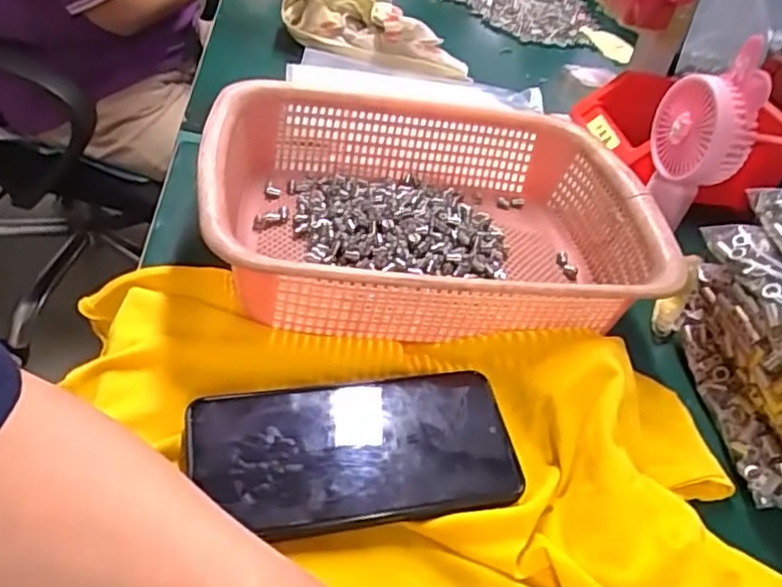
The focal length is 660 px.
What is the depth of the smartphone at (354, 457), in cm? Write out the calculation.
Opposite edges: (187, 476), (511, 442)
Actual size across the line of sight ≈ 16.3 cm
Size in the image = √((511 - 187)² + (476 - 442)²) = 326 px
Distance = focal length × actual size / size in the image = 660 × 16.3 / 326 = 33.0 cm
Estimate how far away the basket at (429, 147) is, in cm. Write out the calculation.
Opposite edges: (198, 202), (689, 261)
Actual size across the line of sight ≈ 33.8 cm
Size in the image = √((689 - 198)² + (261 - 202)²) = 495 px
Distance = focal length × actual size / size in the image = 660 × 33.8 / 495 = 45.1 cm
